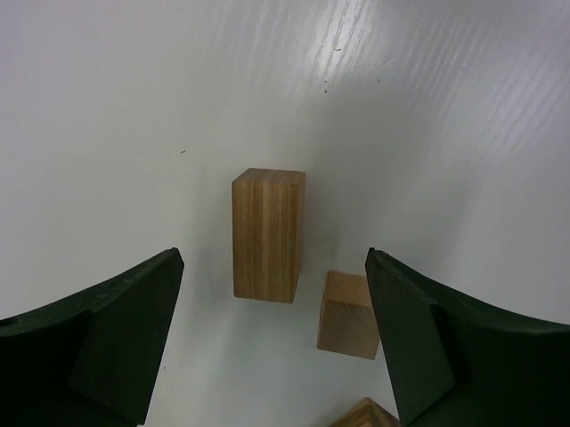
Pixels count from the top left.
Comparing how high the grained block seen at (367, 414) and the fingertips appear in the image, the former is lower.
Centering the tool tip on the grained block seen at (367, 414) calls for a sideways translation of 2 in right.
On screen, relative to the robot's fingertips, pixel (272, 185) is higher.
